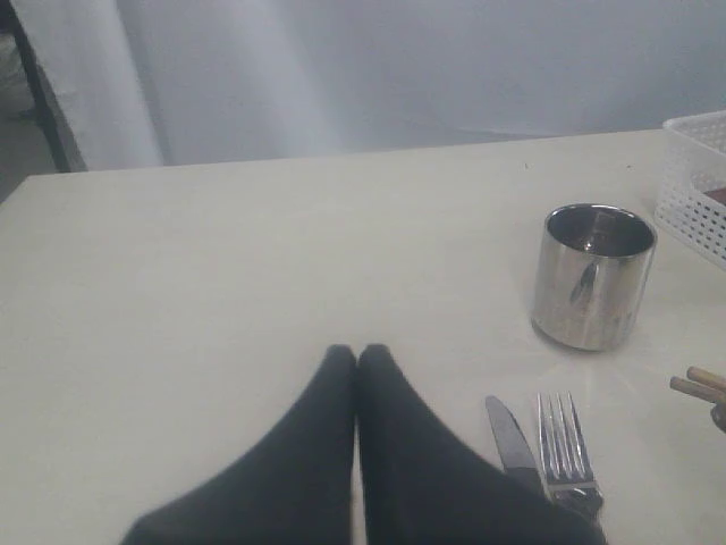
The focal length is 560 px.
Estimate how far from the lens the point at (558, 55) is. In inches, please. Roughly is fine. I'd say 29 inches.
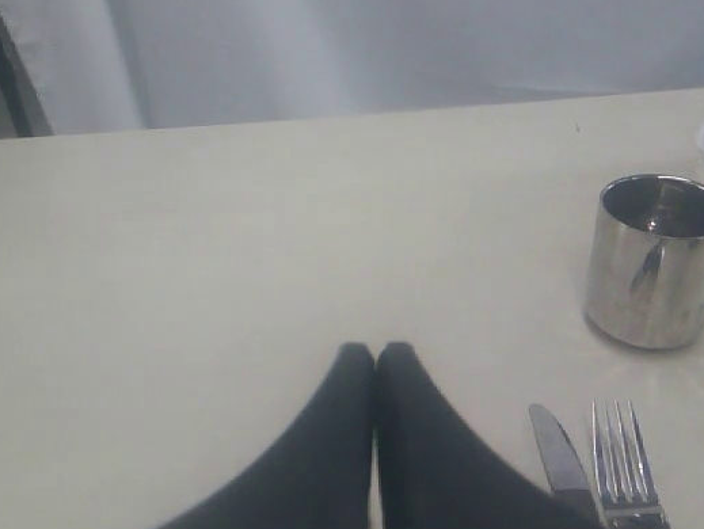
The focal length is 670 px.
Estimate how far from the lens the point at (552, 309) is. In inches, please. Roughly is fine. I'd say 16 inches.
